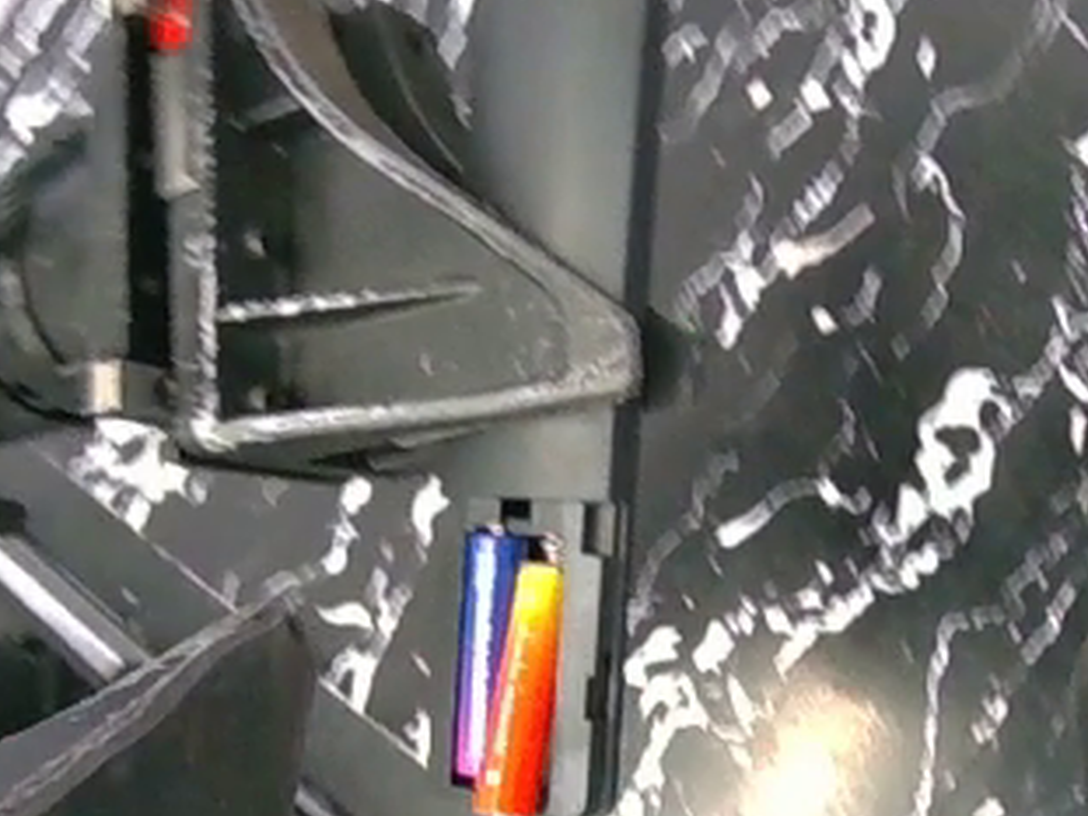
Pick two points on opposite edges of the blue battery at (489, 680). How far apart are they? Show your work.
Actual span ≈ 4.2 cm
Opposite edges: (482, 773), (501, 533)
Span in the image = √((501 - 482)² + (773 - 533)²) = 241 px
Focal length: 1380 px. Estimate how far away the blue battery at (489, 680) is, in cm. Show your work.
Distance from the camera = focal length · actual span / span in the image = 1380 · 4.2 / 241 = 24.0 cm
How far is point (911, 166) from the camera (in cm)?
44.8
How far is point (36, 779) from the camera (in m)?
0.104
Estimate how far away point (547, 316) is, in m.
0.232
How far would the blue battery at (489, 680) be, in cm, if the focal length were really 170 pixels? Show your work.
Distance from the camera = focal length · actual span / span in the image = 170 · 4.2 / 241 = 3.0 cm
